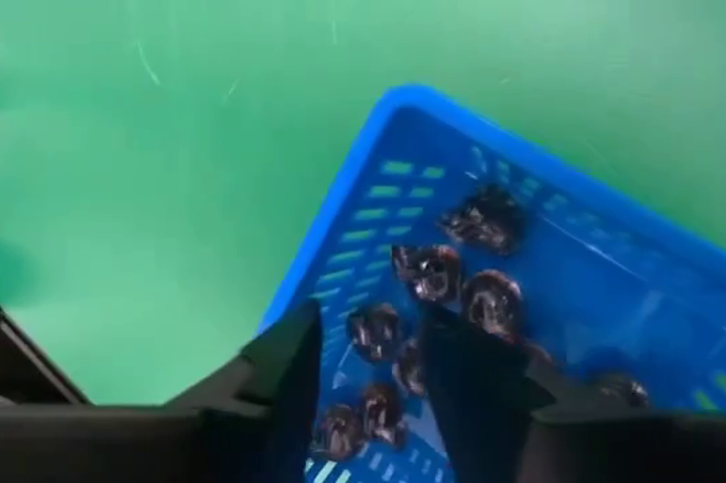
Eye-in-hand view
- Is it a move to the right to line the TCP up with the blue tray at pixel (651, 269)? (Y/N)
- Y
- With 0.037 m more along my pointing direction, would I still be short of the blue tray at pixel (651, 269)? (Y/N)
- N
